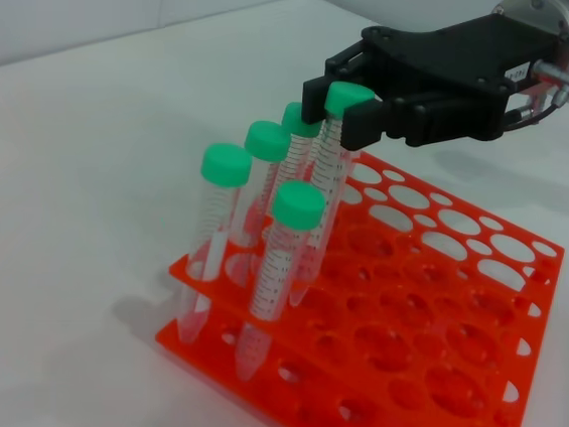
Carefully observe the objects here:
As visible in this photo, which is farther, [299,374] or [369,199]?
[369,199]

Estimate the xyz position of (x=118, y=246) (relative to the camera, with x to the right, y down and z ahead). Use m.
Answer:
(-0.101, 0.020, 0.375)

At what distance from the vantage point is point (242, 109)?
22.62 inches

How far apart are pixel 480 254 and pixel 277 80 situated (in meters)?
0.344

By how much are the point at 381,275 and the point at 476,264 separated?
0.075m

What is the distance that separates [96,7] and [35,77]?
10.8 cm

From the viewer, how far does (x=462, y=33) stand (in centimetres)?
32.4

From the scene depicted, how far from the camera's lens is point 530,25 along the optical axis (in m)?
0.341

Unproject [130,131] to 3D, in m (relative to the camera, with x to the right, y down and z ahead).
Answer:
(-0.122, -0.065, 0.488)

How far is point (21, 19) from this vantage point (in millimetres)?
514

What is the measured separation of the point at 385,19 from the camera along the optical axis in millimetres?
951

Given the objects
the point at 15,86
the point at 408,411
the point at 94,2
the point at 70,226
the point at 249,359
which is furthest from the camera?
the point at 94,2

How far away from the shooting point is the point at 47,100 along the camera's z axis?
491 millimetres

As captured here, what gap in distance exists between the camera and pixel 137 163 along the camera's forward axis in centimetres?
45.3

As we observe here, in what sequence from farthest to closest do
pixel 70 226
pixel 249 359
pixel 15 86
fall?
pixel 15 86 > pixel 70 226 > pixel 249 359

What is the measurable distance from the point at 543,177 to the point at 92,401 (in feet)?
1.671

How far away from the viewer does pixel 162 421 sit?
0.286 metres

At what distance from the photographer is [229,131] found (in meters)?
0.533

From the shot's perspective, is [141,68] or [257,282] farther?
[141,68]

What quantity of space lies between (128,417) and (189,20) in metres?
0.546

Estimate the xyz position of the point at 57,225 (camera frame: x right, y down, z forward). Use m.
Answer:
(-0.137, 0.007, 0.376)

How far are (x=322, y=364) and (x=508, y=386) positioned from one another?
0.309ft

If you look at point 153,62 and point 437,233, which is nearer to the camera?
point 437,233
